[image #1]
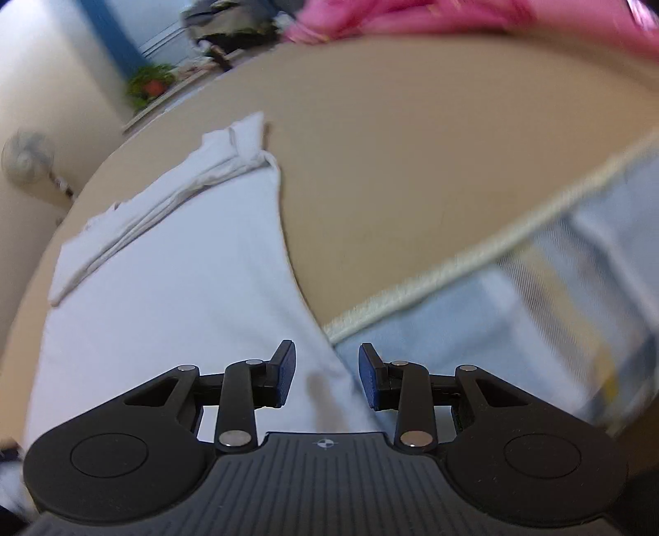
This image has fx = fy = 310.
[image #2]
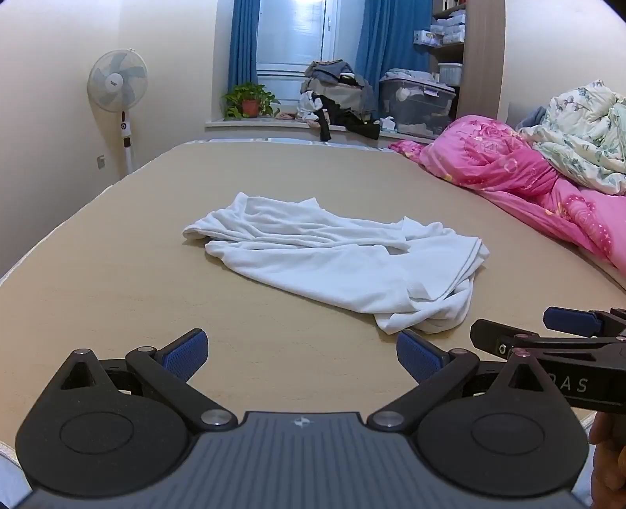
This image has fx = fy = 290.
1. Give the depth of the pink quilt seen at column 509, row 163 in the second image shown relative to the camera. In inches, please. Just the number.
39.3
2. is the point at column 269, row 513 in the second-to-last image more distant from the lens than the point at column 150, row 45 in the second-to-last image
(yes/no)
no
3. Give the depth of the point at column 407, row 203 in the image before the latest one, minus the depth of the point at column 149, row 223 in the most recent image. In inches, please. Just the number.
-13.9
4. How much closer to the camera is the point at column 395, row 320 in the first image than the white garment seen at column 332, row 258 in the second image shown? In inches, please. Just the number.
12.1
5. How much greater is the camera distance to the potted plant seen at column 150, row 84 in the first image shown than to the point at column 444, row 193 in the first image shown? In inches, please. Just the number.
63.5
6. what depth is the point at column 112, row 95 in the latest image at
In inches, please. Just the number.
58.4
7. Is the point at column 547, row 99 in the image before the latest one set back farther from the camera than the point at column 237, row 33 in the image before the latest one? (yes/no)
no
